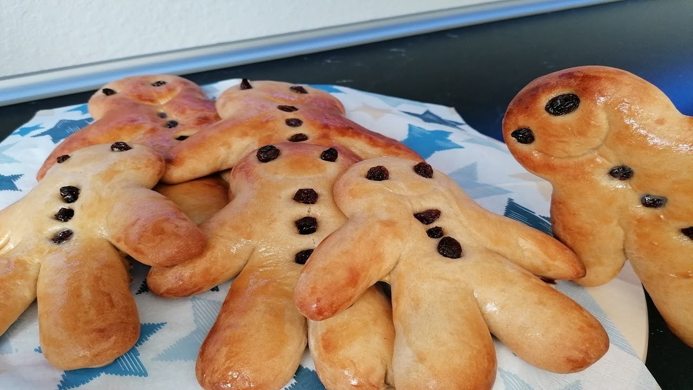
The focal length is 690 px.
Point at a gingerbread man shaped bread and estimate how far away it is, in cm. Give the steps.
Position in the image: (447, 279)
Endpoints: (336, 202), (602, 355)
Size in the image = √((602 − 336)² + (355 − 202)²) = 307 px
Real size ≈ 15.0 cm
Distance from the camera = focal length × real size ÷ size in the image = 690 × 15.0 ÷ 307 = 33.7 cm
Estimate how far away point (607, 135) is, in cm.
34.9
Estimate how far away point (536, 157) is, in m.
0.372
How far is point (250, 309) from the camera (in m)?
0.341
